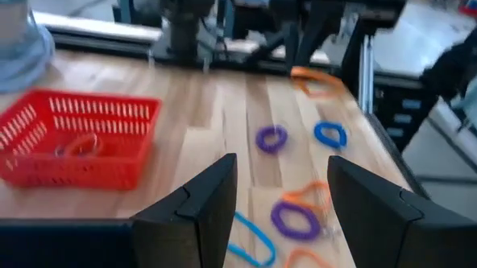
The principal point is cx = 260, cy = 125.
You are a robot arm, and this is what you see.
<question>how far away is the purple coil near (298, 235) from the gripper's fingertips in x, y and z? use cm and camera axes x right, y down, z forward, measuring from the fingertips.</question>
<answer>(3.0, 9.5, 16.0)</answer>
